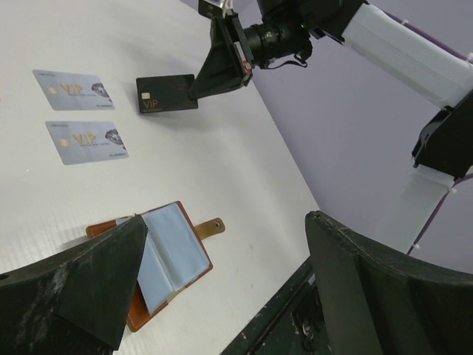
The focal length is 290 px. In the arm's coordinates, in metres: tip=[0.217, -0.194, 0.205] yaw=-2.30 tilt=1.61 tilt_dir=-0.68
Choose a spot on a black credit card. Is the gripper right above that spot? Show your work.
Black credit card: at (161, 94)
Spot straight below the gripper: (67, 308)
Error right in the picture ~ 0.000 m
Error up in the picture ~ 0.295 m
Picture right, in the arm's axes = (cos(yaw), sin(yaw)) = (cos(-2.30), sin(-2.30)) = (-0.666, -0.746)
Picture up, in the arm's axes = (-sin(yaw), cos(yaw)) = (0.746, -0.666)
Move = error right * picture right + error up * picture up = 0.000 * (-0.666, -0.746) + 0.295 * (0.746, -0.666) = (0.220, -0.196) m
Goal = tip + move = (0.217, -0.194) + (0.220, -0.196) = (0.437, -0.390) m
Length of the move = sqrt(0.220**2 + (-0.196)**2) = 0.295 m
Lined up (within 0.02 m)? 0.295 >= 0.02, so no
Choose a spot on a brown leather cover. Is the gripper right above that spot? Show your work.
Brown leather cover: at (138, 316)
Spot straight below the gripper: (67, 308)
Error right in the picture ~ 0.054 m
Error up in the picture ~ 0.001 m
Picture right, in the arm's axes = (cos(yaw), sin(yaw)) = (cos(-2.30), sin(-2.30)) = (-0.666, -0.746)
Picture up, in the arm's axes = (-sin(yaw), cos(yaw)) = (0.746, -0.666)
Move = error right * picture right + error up * picture up = 0.054 * (-0.666, -0.746) + 0.001 * (0.746, -0.666) = (-0.035, -0.041) m
Goal = tip + move = (0.217, -0.194) + (-0.035, -0.041) = (0.182, -0.235) m
Length of the move = sqrt((-0.035)**2 + (-0.041)**2) = 0.054 m
Lined up (within 0.02 m)? 0.054 >= 0.02, so no
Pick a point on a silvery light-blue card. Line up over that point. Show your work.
Silvery light-blue card: at (68, 92)
Spot straight below the gripper: (67, 308)
Error right in the picture ~ -0.095 m
Error up in the picture ~ 0.226 m
Picture right, in the arm's axes = (cos(yaw), sin(yaw)) = (cos(-2.30), sin(-2.30)) = (-0.666, -0.746)
Picture up, in the arm's axes = (-sin(yaw), cos(yaw)) = (0.746, -0.666)
Move = error right * picture right + error up * picture up = -0.095 * (-0.666, -0.746) + 0.226 * (0.746, -0.666) = (0.232, -0.080) m
Goal = tip + move = (0.217, -0.194) + (0.232, -0.080) = (0.449, -0.274) m
Length of the move = sqrt(0.232**2 + (-0.080)**2) = 0.245 m
Lined up to begin with (within 0.02 m)? 0.245 >= 0.02, so no
